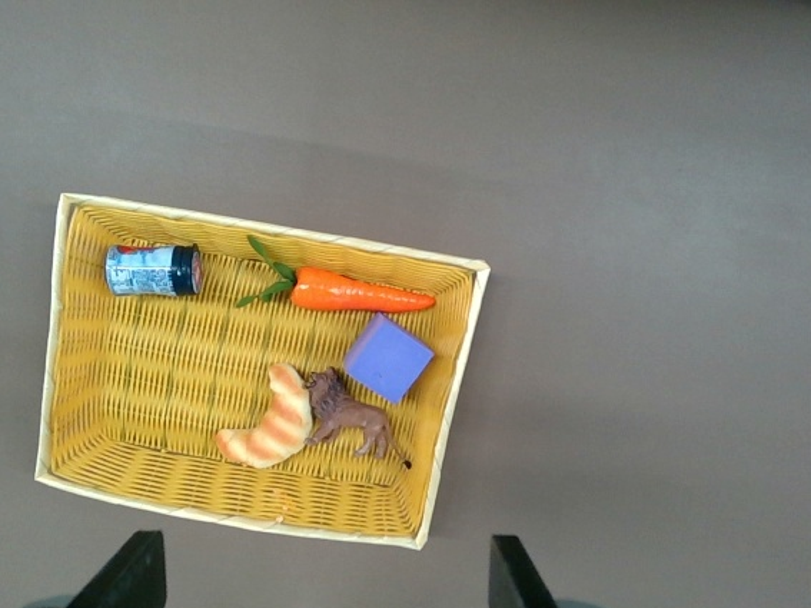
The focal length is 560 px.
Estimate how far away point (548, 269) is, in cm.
57.2
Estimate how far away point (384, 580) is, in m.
0.625
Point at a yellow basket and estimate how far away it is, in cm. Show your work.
Pixel: (148, 372)
Edges: (48, 340), (452, 409)
Apparent size = sqrt((452 - 48)**2 + (409 - 340)**2) = 410 px
Physical size ~ 38.1 cm
Distance from the camera = focal length * physical size / apparent size = 560 * 38.1 / 410 = 52.0 cm
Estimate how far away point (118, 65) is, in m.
0.530
